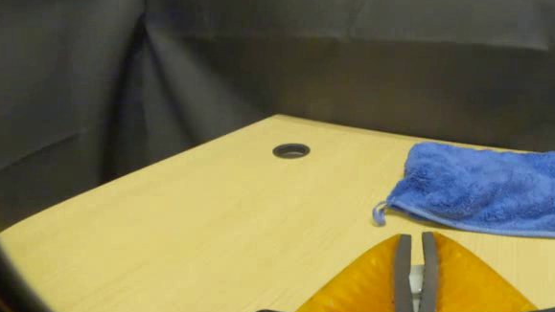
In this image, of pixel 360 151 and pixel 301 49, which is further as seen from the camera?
pixel 301 49

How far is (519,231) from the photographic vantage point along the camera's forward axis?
233mm

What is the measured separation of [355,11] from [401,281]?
0.502 meters

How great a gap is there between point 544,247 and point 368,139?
0.357 meters

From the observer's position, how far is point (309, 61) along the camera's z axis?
1.886ft

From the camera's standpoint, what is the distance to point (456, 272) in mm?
101

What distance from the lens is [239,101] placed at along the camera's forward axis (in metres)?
0.736

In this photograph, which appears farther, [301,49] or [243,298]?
[301,49]

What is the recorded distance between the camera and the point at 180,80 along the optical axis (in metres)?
0.709

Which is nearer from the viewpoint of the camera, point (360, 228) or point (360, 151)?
point (360, 228)

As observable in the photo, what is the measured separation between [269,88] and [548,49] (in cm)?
55.0

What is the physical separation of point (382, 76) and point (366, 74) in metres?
0.031

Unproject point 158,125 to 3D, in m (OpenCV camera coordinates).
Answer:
(-0.305, -0.065, 0.731)

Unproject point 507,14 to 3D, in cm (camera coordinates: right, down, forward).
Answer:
(32.1, -23.6, 31.5)

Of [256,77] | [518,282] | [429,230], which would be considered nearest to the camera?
[518,282]

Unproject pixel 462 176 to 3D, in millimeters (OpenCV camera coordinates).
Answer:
(199, 32, 299)

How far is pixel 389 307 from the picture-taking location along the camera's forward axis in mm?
88

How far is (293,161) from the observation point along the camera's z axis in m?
0.463

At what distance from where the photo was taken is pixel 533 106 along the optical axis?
352 millimetres

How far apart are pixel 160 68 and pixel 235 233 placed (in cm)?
54.1

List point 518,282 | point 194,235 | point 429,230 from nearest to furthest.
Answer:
point 518,282
point 429,230
point 194,235

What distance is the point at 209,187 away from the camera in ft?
1.311

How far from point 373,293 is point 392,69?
1.530ft
